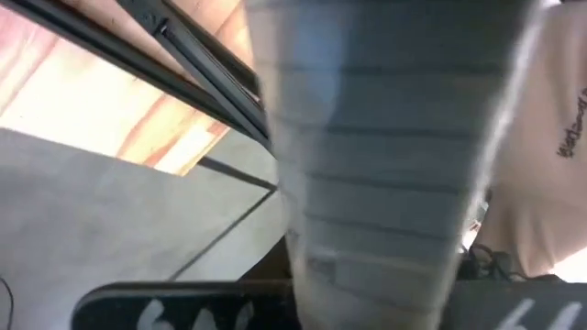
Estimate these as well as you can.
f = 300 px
**Of the two, pixel (265, 288) and pixel (149, 115), which is closest to the camera? Format: JSON**
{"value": "pixel (265, 288)"}

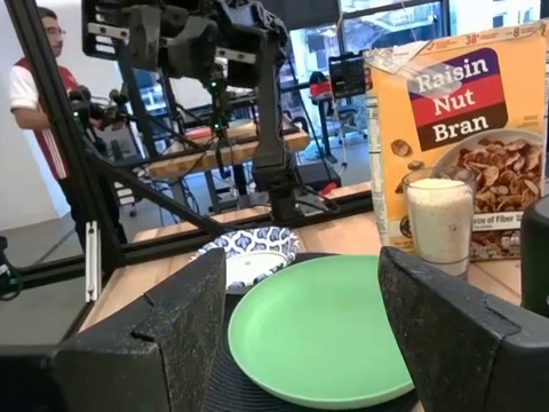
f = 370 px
**Of the two, pixel (1, 120) and pixel (421, 55), which is closest to the camera? Format: JSON**
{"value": "pixel (421, 55)"}

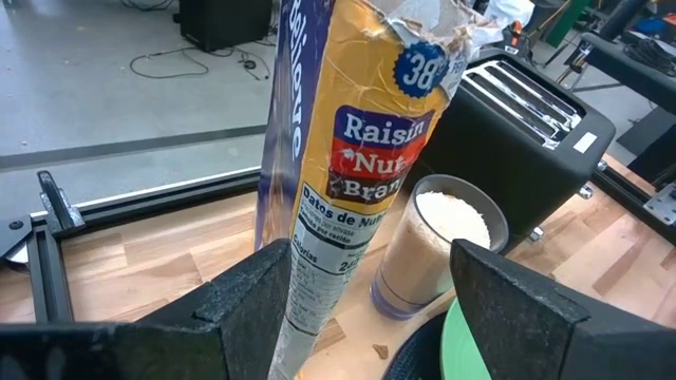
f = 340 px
**Of the two, pixel (603, 191) and pixel (346, 133), which is closest to the camera? Format: JSON**
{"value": "pixel (346, 133)"}

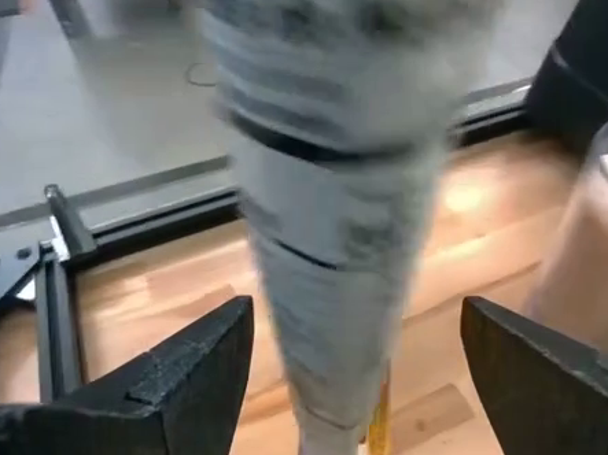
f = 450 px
**Of the two, pixel (207, 373) and pixel (45, 133), which is closest to the camera? Format: JSON**
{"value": "pixel (207, 373)"}

